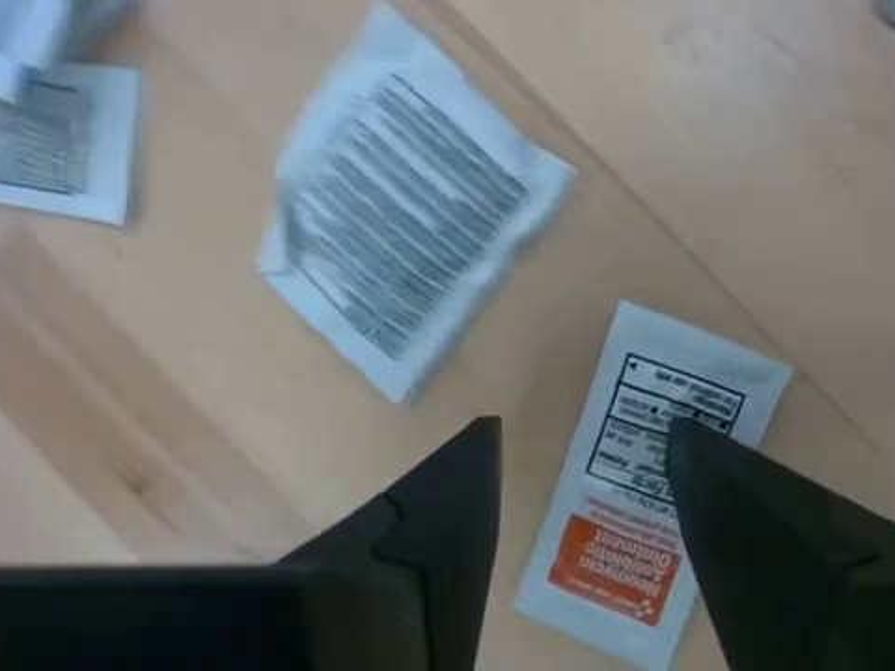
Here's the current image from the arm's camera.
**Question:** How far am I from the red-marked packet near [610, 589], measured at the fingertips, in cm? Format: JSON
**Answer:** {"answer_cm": 2.6}

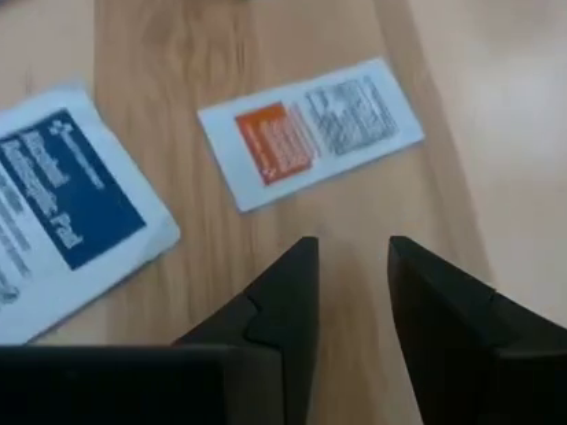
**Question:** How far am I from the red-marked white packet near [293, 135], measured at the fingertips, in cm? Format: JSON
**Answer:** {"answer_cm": 4.1}

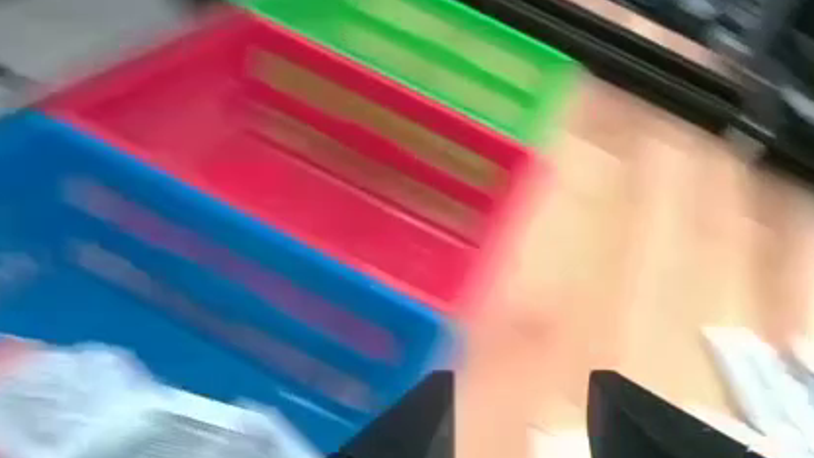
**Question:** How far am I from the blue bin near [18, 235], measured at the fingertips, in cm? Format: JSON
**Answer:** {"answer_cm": 18.4}

